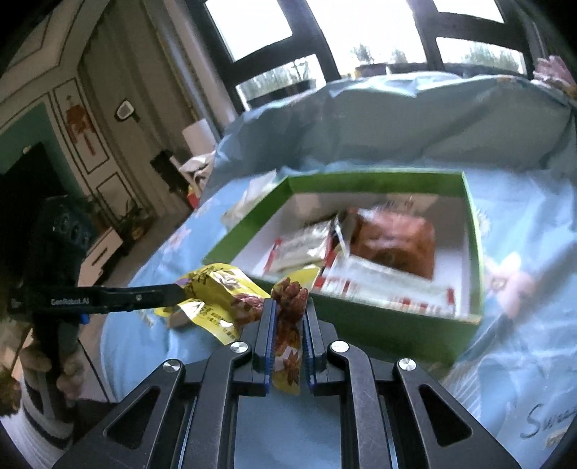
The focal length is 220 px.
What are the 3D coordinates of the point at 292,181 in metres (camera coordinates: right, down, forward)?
(0.009, -0.105, 0.349)

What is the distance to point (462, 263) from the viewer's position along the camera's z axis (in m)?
0.18

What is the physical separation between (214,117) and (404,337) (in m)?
1.51

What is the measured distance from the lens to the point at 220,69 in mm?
1056

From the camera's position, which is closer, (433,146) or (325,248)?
(325,248)

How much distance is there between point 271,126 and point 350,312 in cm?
62.6

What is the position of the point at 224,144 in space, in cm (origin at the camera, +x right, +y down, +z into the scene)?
(-22.8, -38.0, 74.1)

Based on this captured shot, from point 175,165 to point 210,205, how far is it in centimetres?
93.8

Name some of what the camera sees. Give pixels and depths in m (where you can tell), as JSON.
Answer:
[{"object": "bedspread", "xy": [522, 324]}, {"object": "green box", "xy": [379, 324], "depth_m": 0.138}, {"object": "yellow snack packet", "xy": [220, 288], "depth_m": 0.150}]

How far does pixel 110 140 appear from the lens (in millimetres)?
1598

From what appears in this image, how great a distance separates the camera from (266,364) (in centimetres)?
7.0

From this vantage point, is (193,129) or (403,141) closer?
(403,141)

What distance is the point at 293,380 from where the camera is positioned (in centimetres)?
9.5

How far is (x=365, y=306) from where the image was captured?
0.430 ft

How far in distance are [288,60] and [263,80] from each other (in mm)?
235

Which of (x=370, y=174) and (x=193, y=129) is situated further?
(x=193, y=129)

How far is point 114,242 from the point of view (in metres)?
1.69

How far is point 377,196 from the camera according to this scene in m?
0.28
